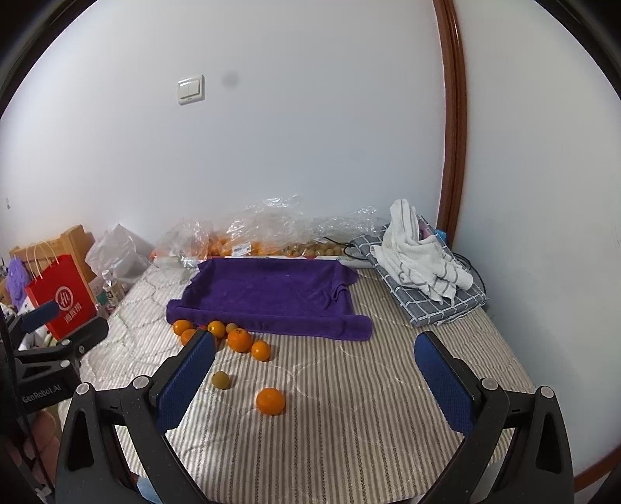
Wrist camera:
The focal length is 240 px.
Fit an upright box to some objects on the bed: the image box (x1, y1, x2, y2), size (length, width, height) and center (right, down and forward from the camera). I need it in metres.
orange fruit: [256, 388, 285, 416]; [0.034, 0.032, 0.033]; [-0.054, 0.203, 0.269] m
orange fruit: [251, 340, 271, 362]; [0.028, 0.023, 0.026]; [-0.079, 0.163, 0.355] m
orange fruit: [227, 328, 252, 353]; [0.037, 0.028, 0.033]; [-0.118, 0.152, 0.369] m

